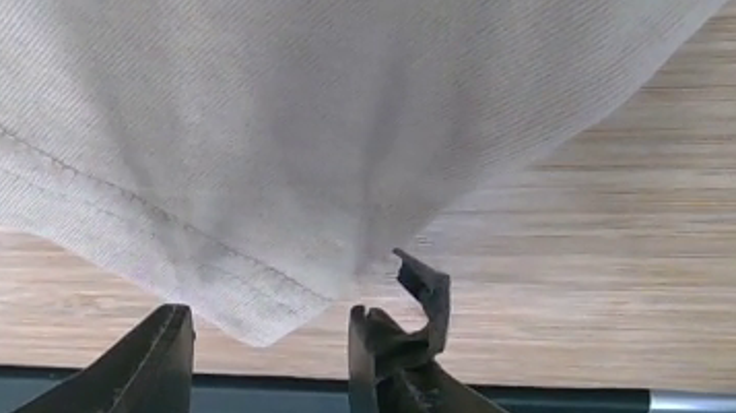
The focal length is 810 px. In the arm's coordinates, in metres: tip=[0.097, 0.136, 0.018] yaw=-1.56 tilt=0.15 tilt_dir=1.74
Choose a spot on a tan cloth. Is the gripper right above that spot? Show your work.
Tan cloth: at (207, 1)
Spot straight below the gripper: (274, 275)
Offset right in the image ≈ -0.009 m
Offset up in the image ≈ 0.063 m
Image right, in the arm's axes = (cos(yaw), sin(yaw)) = (cos(-1.56), sin(-1.56)) = (0.011, -1.000)
Image up, in the arm's axes = (-sin(yaw), cos(yaw)) = (1.000, 0.011)
Move = offset right * image right + offset up * image up = -0.009 * (0.011, -1.000) + 0.063 * (1.000, 0.011) = (0.063, 0.010) m
Target = tip + move = (0.097, 0.136) + (0.063, 0.010) = (0.160, 0.146) m
Distance to move = sqrt(0.063^2 + 0.010^2) = 0.064 m
Lined up (within 0.02 m)? 0.064 >= 0.02, so no
